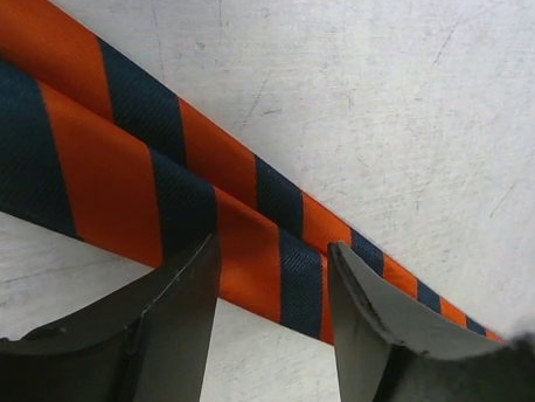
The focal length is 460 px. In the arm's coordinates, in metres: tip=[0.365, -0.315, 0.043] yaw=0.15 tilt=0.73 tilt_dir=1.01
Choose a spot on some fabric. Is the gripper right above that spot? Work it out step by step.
Fabric: at (41, 126)
Where the gripper would land: (251, 232)
Gap right in the picture ~ -0.059 m
Gap up in the picture ~ 0.043 m
Picture right, in the arm's axes = (cos(yaw), sin(yaw)) = (cos(0.15), sin(0.15)) = (0.989, 0.149)
Picture up, in the arm's axes = (-sin(yaw), cos(yaw)) = (-0.149, 0.989)
Move = gap right * picture right + gap up * picture up = -0.059 * (0.989, 0.149) + 0.043 * (-0.149, 0.989) = (-0.065, 0.034) m
Goal = tip + move = (0.365, -0.315) + (-0.065, 0.034) = (0.300, -0.281) m
Length of the move = sqrt((-0.065)**2 + 0.034**2) = 0.073 m
Lined up (within 0.02 m)? 0.073 >= 0.02, so no
